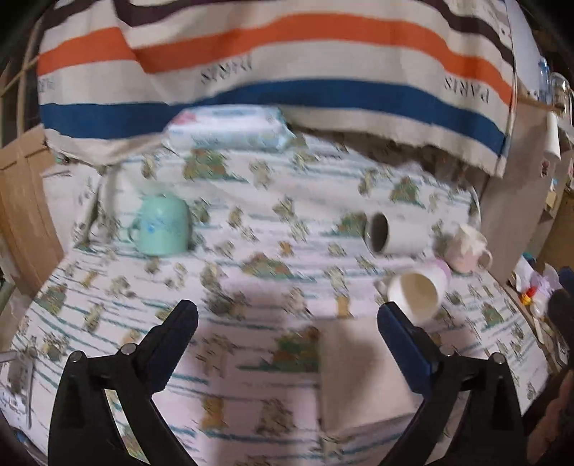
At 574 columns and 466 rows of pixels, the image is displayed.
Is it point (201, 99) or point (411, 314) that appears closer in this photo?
point (411, 314)

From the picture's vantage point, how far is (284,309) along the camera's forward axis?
0.273 m

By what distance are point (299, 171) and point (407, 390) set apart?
361 millimetres

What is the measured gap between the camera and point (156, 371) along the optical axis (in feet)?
0.205

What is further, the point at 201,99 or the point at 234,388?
the point at 201,99

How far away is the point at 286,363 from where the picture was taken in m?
0.210

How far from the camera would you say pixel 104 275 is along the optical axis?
0.858 feet

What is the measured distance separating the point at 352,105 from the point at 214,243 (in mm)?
359

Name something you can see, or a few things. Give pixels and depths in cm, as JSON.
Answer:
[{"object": "mint green mug", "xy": [161, 226], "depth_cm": 29.8}, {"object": "beige block", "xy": [359, 369], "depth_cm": 20.7}, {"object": "plain white cup", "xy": [393, 233], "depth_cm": 35.4}]

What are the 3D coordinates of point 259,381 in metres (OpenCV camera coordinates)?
(-0.027, 0.143, 0.188)

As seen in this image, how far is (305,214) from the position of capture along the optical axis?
0.424m

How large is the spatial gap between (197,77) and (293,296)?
1.394 feet

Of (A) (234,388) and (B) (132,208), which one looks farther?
(B) (132,208)

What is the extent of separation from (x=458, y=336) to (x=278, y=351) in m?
0.277

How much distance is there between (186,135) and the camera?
0.300 metres

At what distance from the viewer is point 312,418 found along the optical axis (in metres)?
0.158

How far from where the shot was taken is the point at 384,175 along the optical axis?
39.0 cm

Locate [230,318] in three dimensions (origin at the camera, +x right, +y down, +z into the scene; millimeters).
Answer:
(-67, 96, 250)
